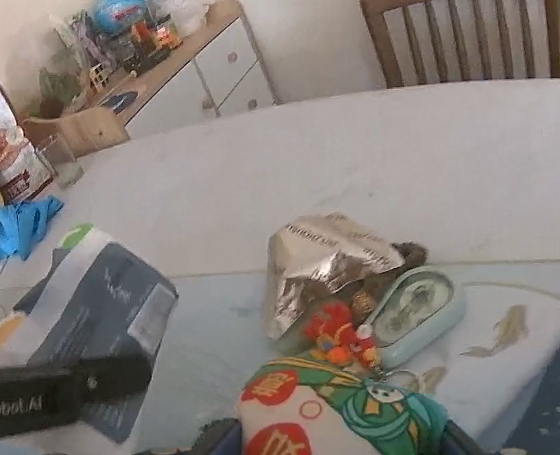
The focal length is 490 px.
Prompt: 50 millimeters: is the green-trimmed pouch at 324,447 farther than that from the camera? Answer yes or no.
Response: Yes

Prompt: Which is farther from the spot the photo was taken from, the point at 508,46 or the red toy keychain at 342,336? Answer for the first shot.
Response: The point at 508,46

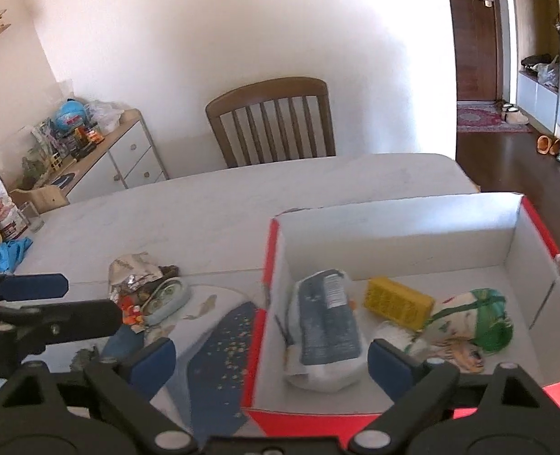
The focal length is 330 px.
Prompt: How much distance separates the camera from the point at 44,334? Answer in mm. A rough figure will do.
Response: 108 millimeters

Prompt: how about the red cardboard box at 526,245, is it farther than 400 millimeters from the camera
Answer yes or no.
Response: No

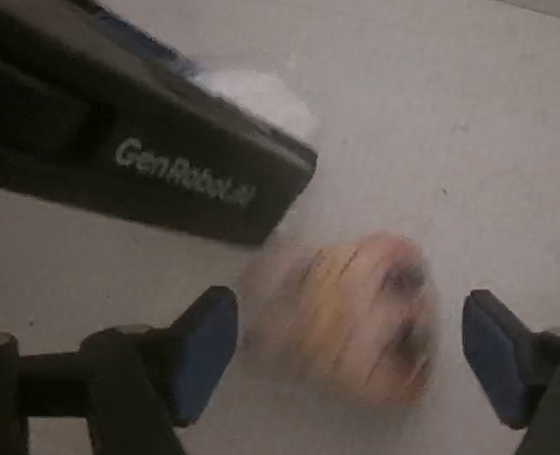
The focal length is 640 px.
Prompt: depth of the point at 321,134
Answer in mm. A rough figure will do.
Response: 213 millimeters

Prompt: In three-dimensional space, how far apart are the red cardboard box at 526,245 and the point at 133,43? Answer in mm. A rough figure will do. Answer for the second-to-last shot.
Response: 1388 millimeters

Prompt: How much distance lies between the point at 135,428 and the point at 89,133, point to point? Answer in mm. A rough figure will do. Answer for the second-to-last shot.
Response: 1341 millimeters

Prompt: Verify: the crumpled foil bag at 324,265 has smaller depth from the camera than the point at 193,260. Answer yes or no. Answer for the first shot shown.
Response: Yes

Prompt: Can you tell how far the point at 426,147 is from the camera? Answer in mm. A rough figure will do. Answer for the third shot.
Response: 207 millimeters

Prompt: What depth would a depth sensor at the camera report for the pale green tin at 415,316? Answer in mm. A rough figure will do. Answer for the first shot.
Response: 300 millimeters

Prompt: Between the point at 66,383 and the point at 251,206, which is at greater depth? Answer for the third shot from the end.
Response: The point at 251,206

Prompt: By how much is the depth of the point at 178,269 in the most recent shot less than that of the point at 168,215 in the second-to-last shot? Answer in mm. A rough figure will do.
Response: 414 millimeters

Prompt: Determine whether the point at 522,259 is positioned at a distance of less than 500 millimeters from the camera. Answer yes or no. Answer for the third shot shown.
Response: Yes

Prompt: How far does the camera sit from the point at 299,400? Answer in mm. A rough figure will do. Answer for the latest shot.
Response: 189 millimeters

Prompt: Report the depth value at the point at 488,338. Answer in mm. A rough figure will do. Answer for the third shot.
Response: 107 millimeters

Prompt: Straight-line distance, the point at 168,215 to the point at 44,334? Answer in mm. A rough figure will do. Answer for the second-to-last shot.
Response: 529 millimeters

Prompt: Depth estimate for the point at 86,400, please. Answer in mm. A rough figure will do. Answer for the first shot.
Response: 162 millimeters

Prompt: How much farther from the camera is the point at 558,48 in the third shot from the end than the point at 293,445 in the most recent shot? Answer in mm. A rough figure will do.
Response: 766 millimeters

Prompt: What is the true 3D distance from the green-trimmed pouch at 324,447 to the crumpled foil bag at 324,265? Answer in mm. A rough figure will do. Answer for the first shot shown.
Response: 214 millimeters

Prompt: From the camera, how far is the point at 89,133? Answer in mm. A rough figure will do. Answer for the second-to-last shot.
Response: 1120 millimeters

